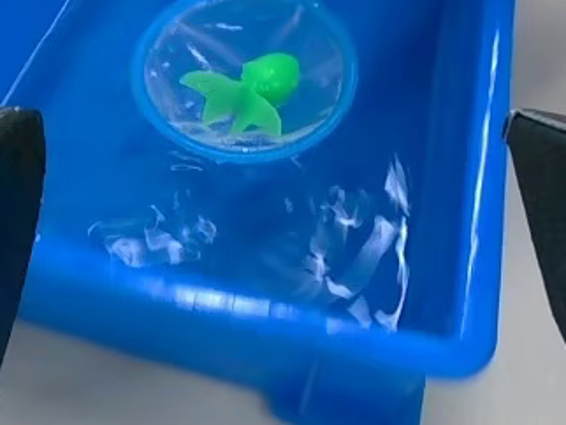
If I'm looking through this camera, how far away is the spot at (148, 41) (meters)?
Around 0.275 m.
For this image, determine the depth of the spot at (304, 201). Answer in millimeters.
Around 255 mm.
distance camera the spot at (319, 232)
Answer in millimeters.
Around 250 mm.
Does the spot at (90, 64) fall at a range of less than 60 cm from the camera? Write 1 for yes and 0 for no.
1
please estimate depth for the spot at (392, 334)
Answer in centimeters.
Around 17.6 cm.
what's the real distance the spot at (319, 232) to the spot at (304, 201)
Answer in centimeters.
Around 1.3 cm.
